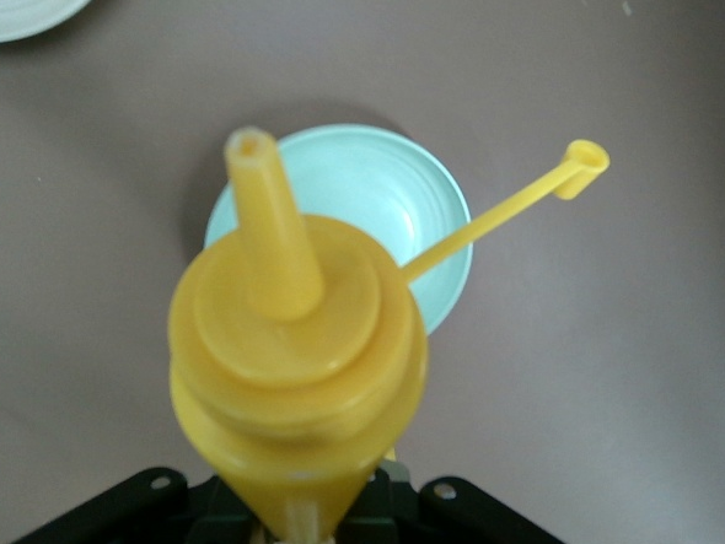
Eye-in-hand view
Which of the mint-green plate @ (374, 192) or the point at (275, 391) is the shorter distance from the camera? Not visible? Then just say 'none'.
point at (275, 391)
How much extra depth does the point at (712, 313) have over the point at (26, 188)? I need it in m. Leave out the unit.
0.189
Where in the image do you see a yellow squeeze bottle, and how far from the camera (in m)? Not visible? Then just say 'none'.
(295, 353), 0.087m
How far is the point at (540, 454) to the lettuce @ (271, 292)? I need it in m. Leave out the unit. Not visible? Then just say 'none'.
none
